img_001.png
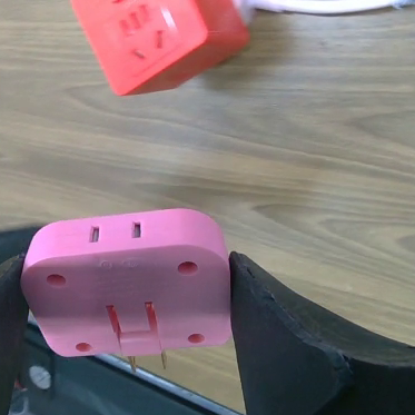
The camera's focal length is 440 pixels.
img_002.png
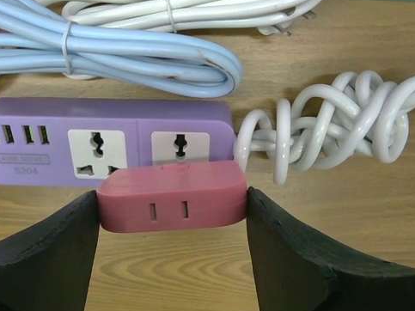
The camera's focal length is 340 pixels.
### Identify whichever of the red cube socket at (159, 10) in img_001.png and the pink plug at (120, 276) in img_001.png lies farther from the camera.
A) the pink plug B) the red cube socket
B

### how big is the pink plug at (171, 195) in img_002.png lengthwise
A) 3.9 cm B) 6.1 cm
B

